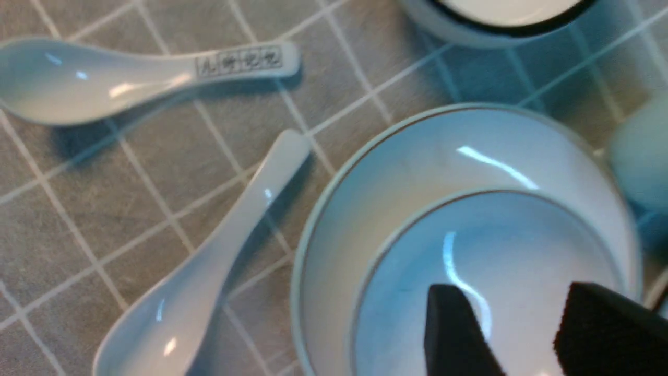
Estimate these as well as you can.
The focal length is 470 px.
How far apart, point to point, are point (470, 185) and point (150, 40) in millimetres?
Close to 184mm.
How far apart, point to point, are point (568, 231) and point (410, 304) in millimetres?
Close to 96mm.
How far apart, point to point, are point (455, 227) and point (371, 46) in millimetres?
Close to 109mm.
Camera distance of point (371, 46) in millimetres?
260mm from the camera.
Quick one: depth of point (455, 227) in millimetres?
The camera is 256mm from point (455, 227).
what depth is point (568, 231) at
[millimetres]
261mm, roughly.
Estimate the distance between the camera and point (470, 185). [millimetres]
The camera is 260mm from point (470, 185).
Of point (150, 40) and point (571, 42), which has the smaller depth?
Looks like point (150, 40).
